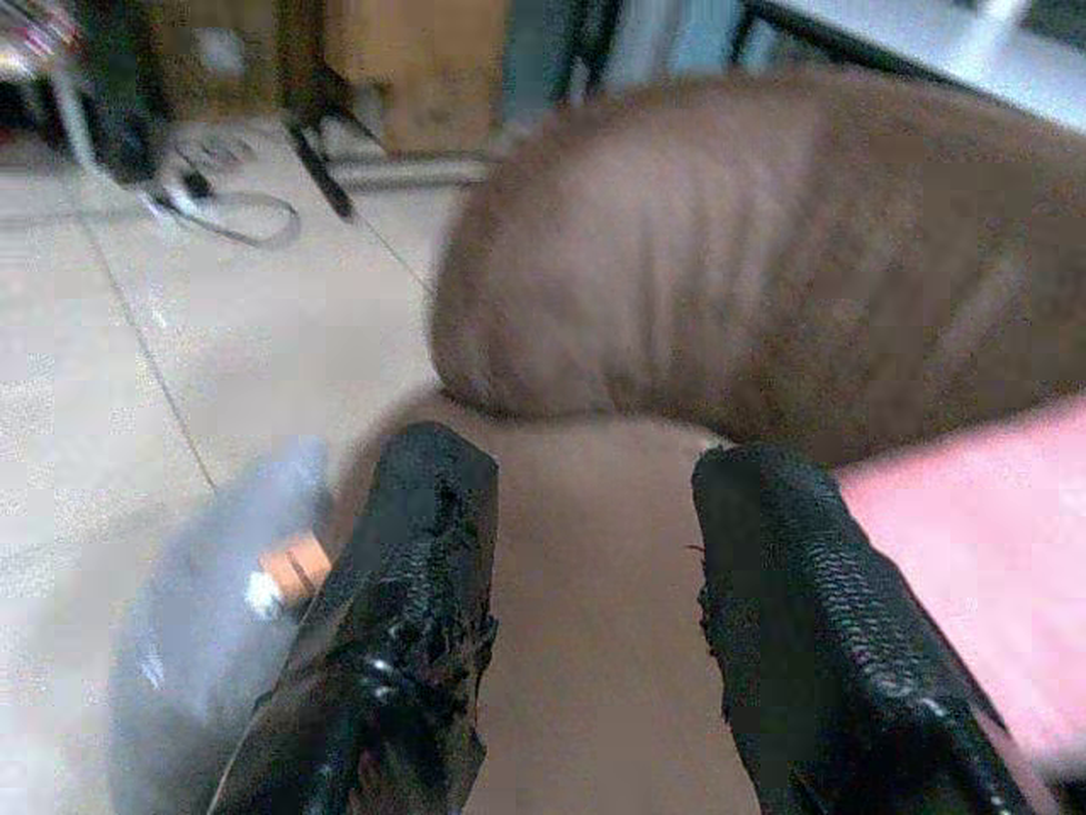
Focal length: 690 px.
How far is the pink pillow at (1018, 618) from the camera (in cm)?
47.7
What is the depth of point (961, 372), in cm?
61.6
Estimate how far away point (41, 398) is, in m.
1.063
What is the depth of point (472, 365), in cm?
65.1
